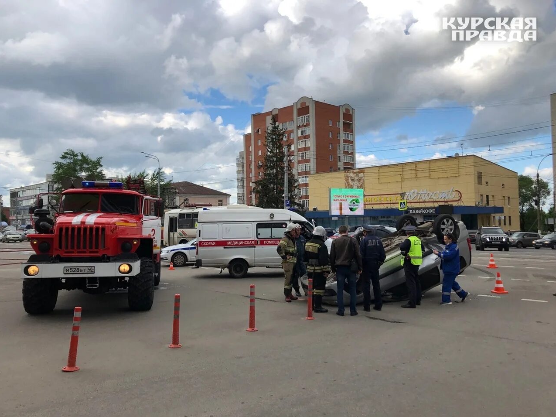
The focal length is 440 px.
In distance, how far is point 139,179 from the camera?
13.7m

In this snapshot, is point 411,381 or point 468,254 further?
point 468,254

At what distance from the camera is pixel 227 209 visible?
17593 millimetres

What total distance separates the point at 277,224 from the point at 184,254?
6693 millimetres

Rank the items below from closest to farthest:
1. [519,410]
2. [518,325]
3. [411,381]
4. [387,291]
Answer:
[519,410] → [411,381] → [518,325] → [387,291]

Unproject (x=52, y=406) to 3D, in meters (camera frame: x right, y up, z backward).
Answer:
(-2.23, -1.96, -4.38)

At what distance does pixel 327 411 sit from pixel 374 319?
4.42 m

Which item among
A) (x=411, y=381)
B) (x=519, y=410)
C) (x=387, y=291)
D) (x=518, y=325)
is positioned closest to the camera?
(x=519, y=410)

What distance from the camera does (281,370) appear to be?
5437 millimetres

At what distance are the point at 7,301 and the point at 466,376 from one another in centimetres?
1062

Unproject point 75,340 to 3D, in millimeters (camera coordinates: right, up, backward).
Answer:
(-2504, -1630, -5464)

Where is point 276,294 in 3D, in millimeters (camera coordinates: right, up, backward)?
(-34, -2286, -11797)

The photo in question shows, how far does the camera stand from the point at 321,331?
24.5 ft

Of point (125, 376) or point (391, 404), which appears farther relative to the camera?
point (125, 376)

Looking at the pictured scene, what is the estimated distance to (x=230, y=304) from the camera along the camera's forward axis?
33.9 feet

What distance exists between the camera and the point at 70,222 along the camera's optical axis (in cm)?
876

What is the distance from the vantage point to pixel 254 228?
1641 centimetres

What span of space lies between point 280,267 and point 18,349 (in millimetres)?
11704

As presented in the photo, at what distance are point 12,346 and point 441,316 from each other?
24.5 ft

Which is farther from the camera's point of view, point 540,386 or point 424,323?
point 424,323

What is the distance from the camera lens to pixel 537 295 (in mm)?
10956

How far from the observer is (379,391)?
186 inches

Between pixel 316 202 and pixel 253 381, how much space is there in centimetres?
6359
